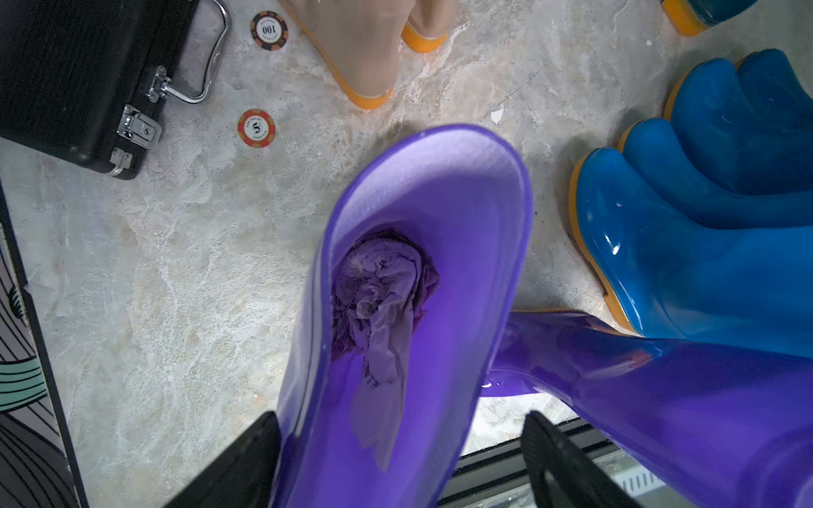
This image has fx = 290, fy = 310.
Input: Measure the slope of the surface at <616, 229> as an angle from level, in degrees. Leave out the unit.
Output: 40
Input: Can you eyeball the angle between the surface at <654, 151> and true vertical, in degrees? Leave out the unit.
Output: 63
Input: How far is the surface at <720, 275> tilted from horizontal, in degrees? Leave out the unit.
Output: 70
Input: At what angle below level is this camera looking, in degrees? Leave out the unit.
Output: 81
